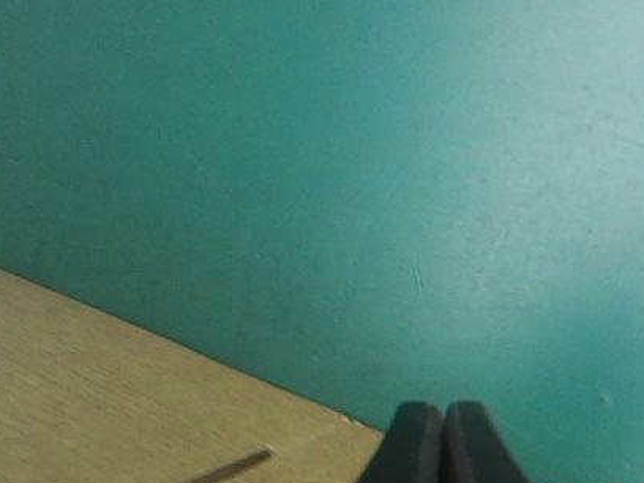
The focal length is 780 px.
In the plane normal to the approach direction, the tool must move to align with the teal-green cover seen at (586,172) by 52 mm right and 4 mm up.
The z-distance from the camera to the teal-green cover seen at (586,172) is 271 mm.
